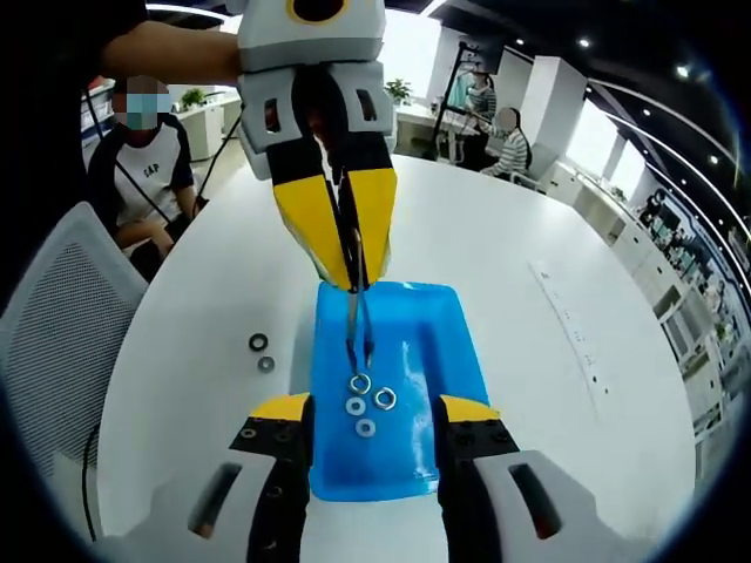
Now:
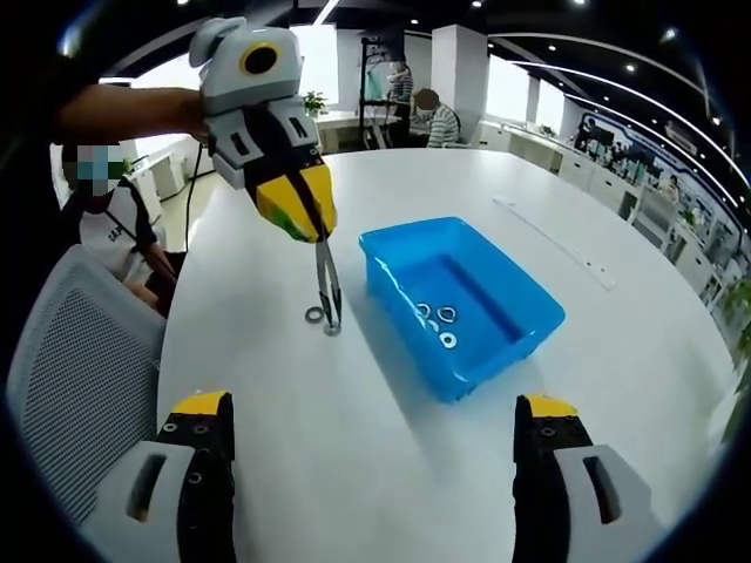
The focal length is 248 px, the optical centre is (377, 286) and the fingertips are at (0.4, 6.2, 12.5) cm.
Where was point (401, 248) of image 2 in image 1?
[385, 303]
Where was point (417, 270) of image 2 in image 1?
[390, 331]
